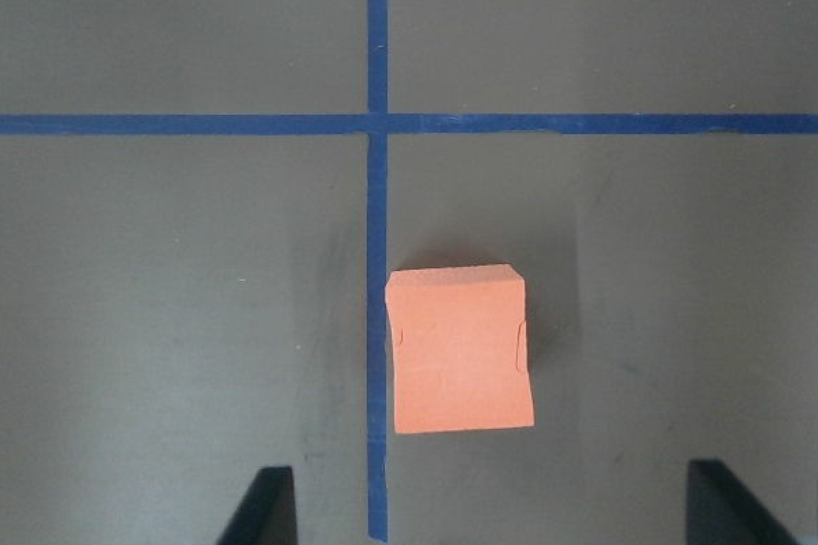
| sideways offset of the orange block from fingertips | left: 6 mm |
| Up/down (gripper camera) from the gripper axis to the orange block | up |
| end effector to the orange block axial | 109 mm |
